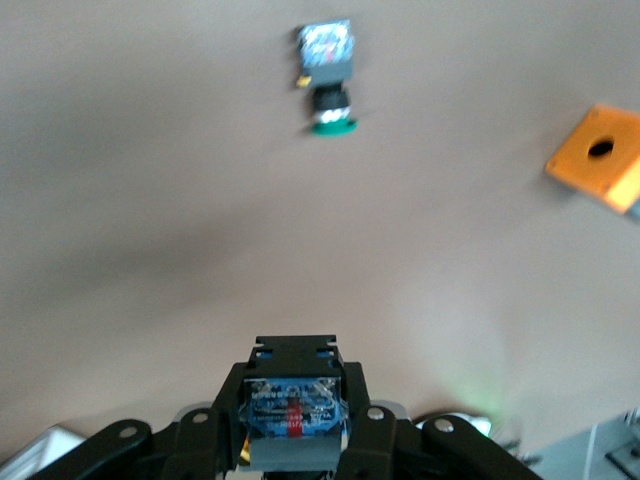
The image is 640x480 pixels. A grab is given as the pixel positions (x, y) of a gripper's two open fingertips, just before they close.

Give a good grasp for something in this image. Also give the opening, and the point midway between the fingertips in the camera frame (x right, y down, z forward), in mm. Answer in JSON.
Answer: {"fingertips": [[284, 86], [358, 72]], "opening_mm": 58, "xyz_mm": [-1, -124, 294]}

